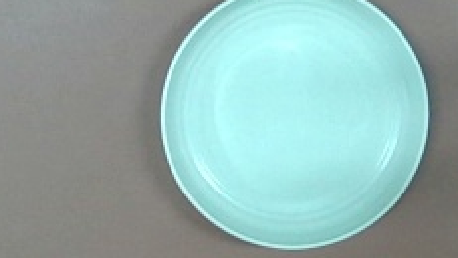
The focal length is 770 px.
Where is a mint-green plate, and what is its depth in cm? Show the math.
Location: (294, 102)
Endpoints: (161, 116), (427, 116)
Size in the image = 427 − 161 = 266 px
True size ≈ 18.2 cm
Depth = focal length × true size ÷ size in the image = 770 × 18.2 ÷ 266 = 52.7 cm
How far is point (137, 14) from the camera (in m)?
0.534
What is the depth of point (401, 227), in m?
0.556
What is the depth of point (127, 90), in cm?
54.4
